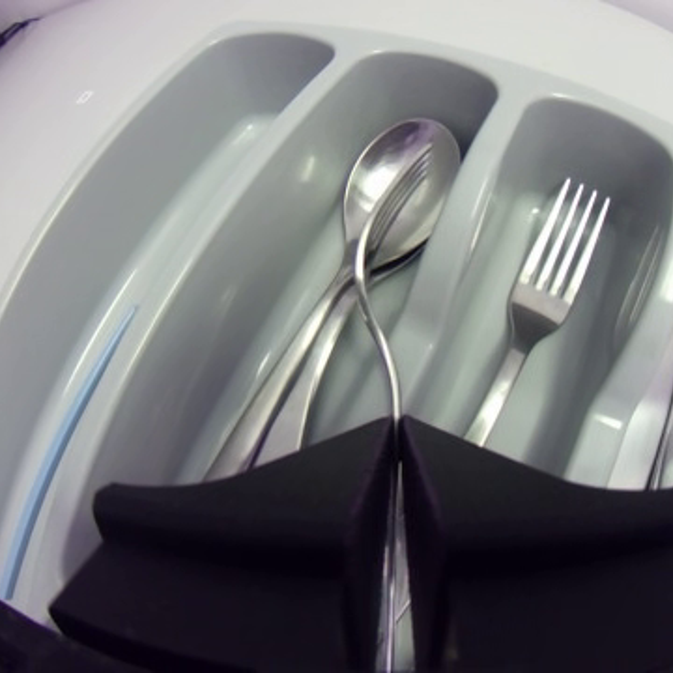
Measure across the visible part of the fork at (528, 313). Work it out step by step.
Real size ≈ 1.9 cm
Opposite edges: (509, 304), (556, 327)
Size in pixels = √((556 − 509)² + (327 − 304)²) = 52 px
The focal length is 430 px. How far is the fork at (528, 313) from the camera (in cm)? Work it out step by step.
Depth = focal length × real size ÷ size in pixels = 430 × 1.9 ÷ 52 = 15.7 cm
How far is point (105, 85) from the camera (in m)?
0.26
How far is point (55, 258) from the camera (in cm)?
13.0
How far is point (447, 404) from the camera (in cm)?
13.8
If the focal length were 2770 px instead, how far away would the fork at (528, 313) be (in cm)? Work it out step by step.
Depth = focal length × real size ÷ size in pixels = 2770 × 1.9 ÷ 52 = 101.2 cm
